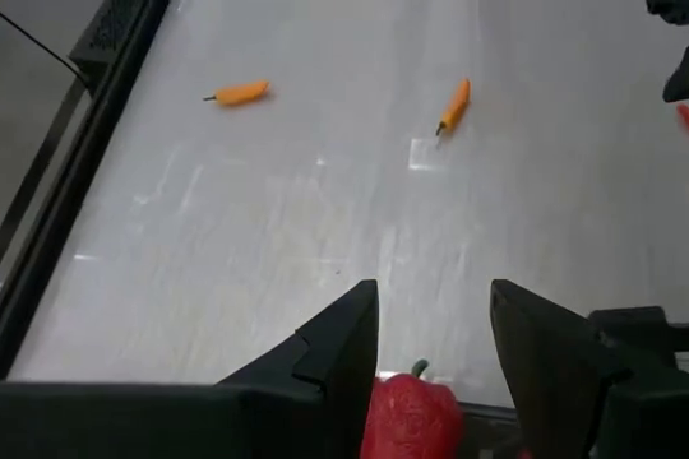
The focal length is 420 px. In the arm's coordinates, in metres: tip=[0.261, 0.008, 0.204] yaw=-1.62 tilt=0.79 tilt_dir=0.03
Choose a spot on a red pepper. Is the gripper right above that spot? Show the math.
Red pepper: at (407, 418)
Spot straight below the gripper: (436, 382)
Error right in the image ≈ -0.014 m
Error up in the image ≈ -0.026 m
Image right, in the arm's axes = (cos(yaw), sin(yaw)) = (cos(-1.62), sin(-1.62)) = (-0.049, -0.999)
Image up, in the arm's axes = (-sin(yaw), cos(yaw)) = (0.999, -0.049)
Move = error right * image right + error up * image up = -0.014 * (-0.049, -0.999) + (-0.026) * (0.999, -0.049) = (-0.025, 0.015) m
Goal = tip + move = (0.261, 0.008) + (-0.025, 0.015) = (0.236, 0.023) m
Distance to move = sqrt((-0.025)^2 + 0.015^2) = 0.029 m
Lined up (within 0.02 m)? 0.029 >= 0.02, so no
